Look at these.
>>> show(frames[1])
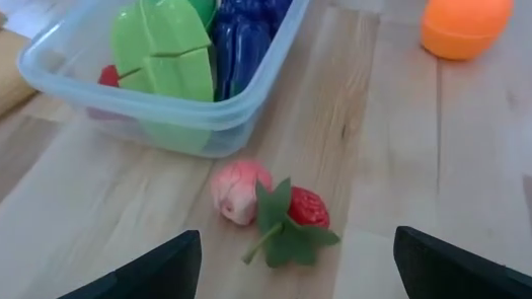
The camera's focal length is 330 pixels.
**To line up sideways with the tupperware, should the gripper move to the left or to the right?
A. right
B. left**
B.

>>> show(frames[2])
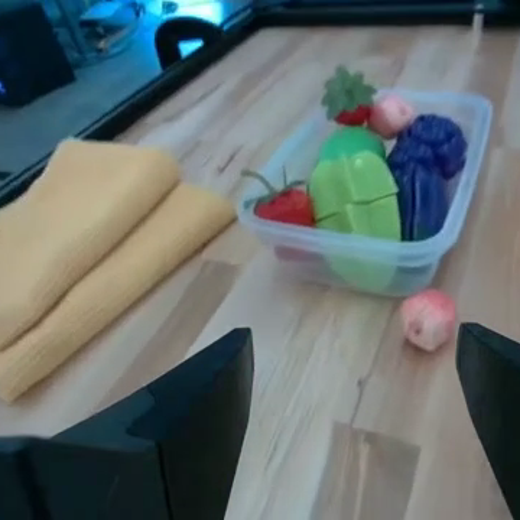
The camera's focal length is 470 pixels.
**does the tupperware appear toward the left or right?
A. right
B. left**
A.

